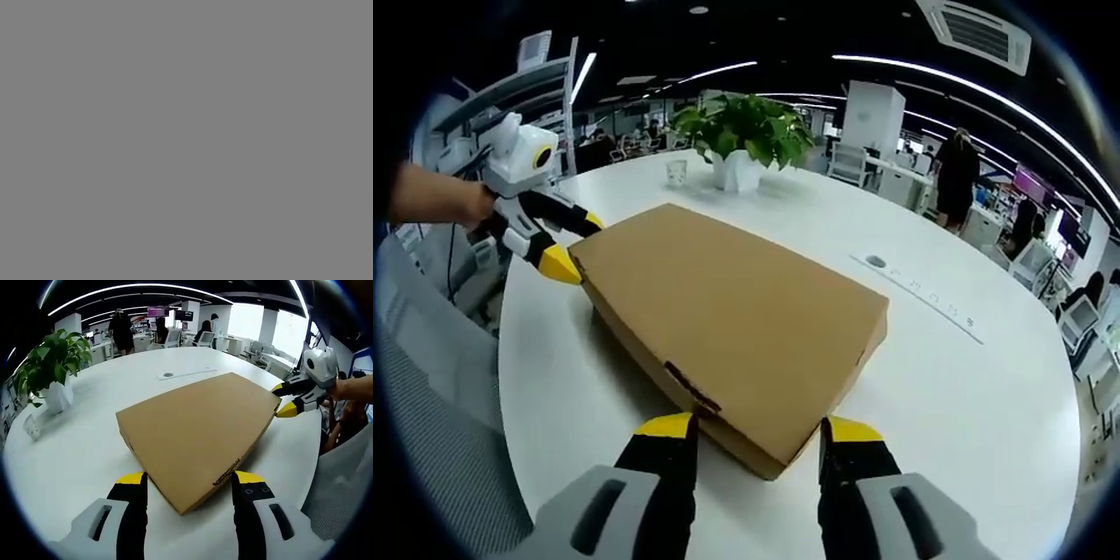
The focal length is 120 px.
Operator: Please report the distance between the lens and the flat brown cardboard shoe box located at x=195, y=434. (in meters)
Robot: ~0.136 m
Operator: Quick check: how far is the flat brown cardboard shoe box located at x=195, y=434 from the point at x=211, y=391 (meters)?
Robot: ~0.099 m
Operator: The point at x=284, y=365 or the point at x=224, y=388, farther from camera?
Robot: the point at x=284, y=365
